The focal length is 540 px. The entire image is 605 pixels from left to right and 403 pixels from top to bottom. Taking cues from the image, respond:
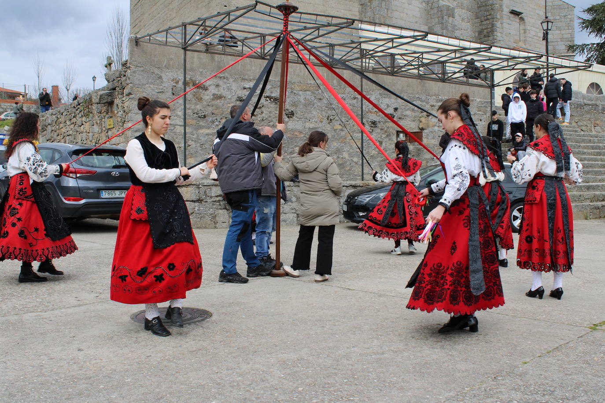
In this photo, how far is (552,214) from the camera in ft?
16.6

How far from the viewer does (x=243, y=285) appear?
17.9 ft

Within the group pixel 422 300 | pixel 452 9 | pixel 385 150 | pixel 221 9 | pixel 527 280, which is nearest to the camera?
pixel 422 300

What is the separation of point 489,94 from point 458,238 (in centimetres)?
1482

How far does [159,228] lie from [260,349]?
3.49 ft

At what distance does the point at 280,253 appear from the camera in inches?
294

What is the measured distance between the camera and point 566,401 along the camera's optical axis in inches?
106

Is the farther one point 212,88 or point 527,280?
point 212,88

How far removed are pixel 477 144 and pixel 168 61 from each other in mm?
9454

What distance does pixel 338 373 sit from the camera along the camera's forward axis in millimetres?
3059

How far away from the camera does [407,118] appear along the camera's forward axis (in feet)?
50.4

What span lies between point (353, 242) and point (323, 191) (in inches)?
126

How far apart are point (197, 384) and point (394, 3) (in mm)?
29446

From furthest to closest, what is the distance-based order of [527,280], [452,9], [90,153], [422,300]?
1. [452,9]
2. [90,153]
3. [527,280]
4. [422,300]

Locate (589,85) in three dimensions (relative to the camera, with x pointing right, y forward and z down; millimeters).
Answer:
(16266, 30406, -6604)

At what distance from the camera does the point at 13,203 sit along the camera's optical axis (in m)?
5.48

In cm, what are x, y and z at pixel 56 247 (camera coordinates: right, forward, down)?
(-256, 557, 47)

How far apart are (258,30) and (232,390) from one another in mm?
18857

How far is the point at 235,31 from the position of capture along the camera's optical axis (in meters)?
11.8

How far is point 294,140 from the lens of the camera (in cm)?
1338

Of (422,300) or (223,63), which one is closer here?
(422,300)

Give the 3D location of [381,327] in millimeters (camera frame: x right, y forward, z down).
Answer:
(582, 3973, 938)

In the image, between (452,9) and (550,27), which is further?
(452,9)
